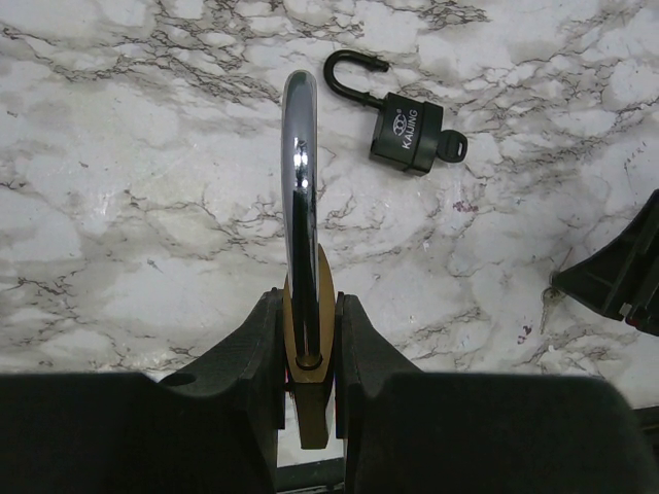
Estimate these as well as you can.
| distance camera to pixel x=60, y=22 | 27.7 cm |
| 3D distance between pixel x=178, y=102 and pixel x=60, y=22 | 9.2 cm |
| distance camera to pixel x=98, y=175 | 28.5 cm |
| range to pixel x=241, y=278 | 31.1 cm |
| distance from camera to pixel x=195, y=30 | 29.9 cm |
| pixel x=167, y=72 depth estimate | 29.5 cm |
